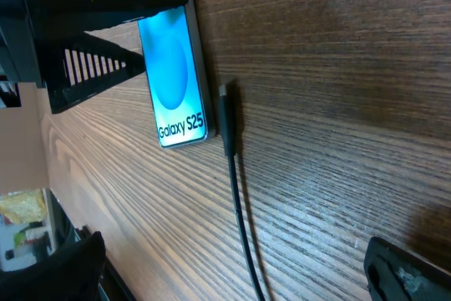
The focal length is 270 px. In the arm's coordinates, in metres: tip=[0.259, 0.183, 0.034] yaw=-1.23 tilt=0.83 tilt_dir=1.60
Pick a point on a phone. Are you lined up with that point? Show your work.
Phone: at (168, 29)
Where the gripper would land if lowered straight down: (308, 210)
Gap right in the image: about -0.104 m
Gap up in the image: about 0.094 m
Image right, in the arm's axes = (cos(yaw), sin(yaw)) = (cos(-1.23), sin(-1.23)) = (0.334, -0.942)
Image up, in the arm's axes = (-sin(yaw), cos(yaw)) = (0.942, 0.334)
Move = gap right * image right + gap up * image up = -0.104 * (0.334, -0.942) + 0.094 * (0.942, 0.334) = (0.054, 0.129) m
New position = tip + move = (0.259, 0.183) + (0.054, 0.129) = (0.313, 0.312) m
Distance to move = sqrt(0.054^2 + 0.129^2) = 0.140 m
Lined up (within 0.02 m)? 0.140 >= 0.02, so no
